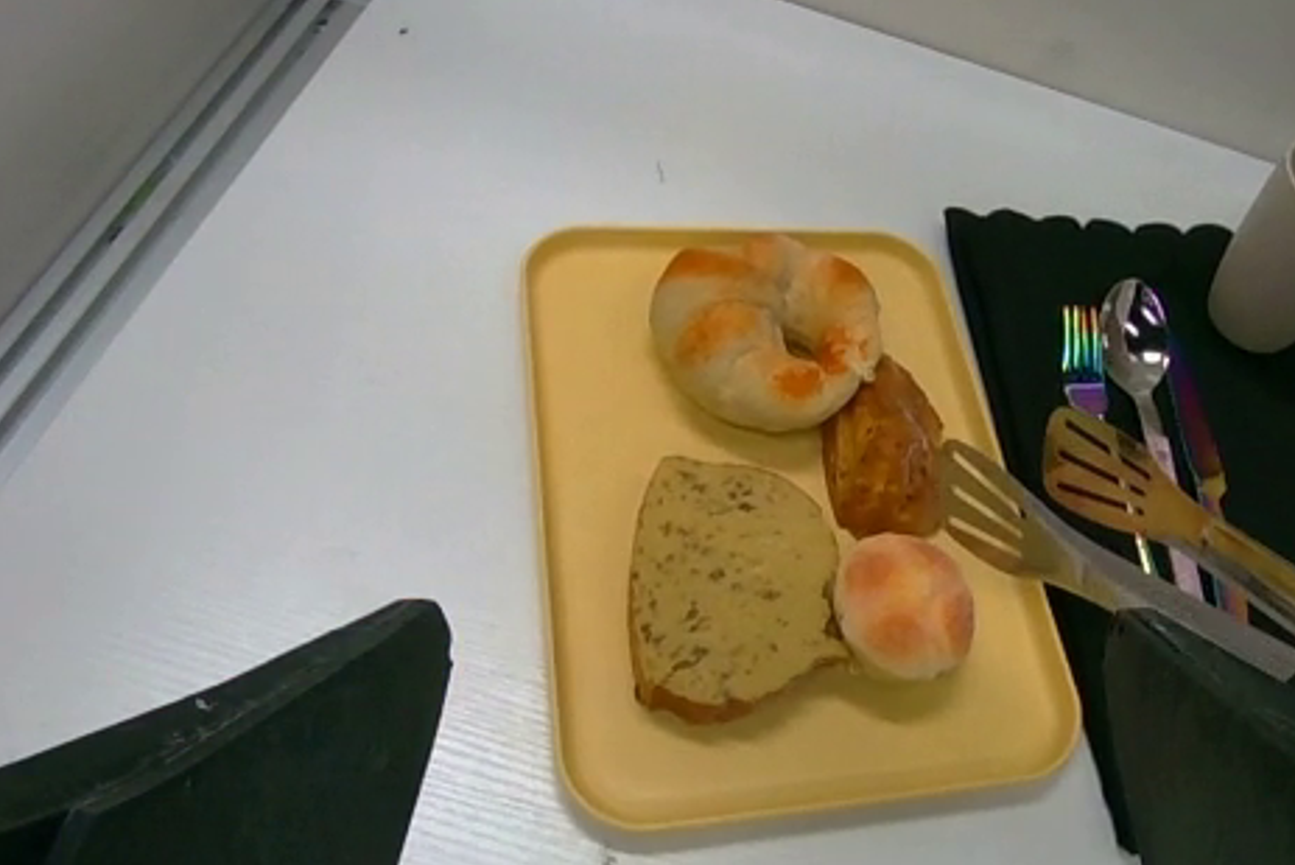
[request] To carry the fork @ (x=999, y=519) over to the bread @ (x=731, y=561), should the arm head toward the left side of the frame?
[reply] Yes
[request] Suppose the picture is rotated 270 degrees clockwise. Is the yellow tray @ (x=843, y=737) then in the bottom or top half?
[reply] Top
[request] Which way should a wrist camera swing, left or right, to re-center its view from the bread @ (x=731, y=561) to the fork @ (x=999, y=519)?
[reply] Right
